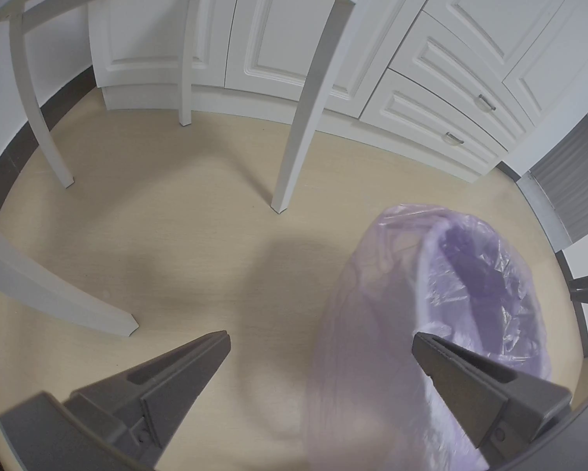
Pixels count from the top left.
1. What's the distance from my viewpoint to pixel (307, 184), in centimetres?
Around 47 cm.
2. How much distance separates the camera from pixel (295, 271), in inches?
I'd estimate 14 in.
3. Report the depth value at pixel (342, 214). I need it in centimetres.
Depth: 45 cm.
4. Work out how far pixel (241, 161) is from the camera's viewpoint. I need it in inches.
The depth is 18 in.
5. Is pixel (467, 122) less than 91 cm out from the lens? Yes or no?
yes
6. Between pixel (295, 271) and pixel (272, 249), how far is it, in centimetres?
Around 6 cm, point to point.
